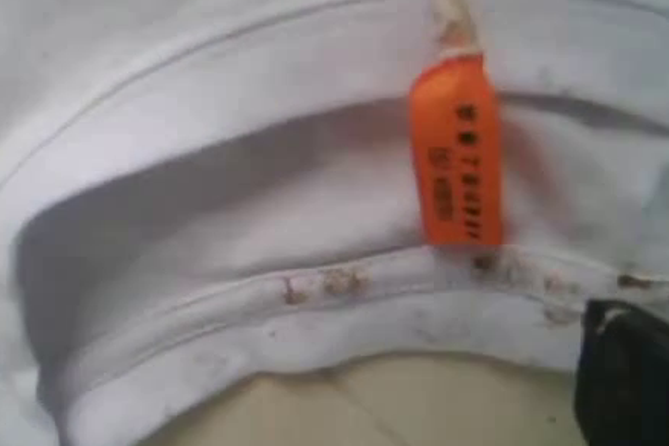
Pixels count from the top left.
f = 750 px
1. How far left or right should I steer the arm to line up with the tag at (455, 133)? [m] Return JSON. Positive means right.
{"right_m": 0.028}
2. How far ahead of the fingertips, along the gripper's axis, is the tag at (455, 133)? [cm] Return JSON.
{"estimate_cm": 1.3}
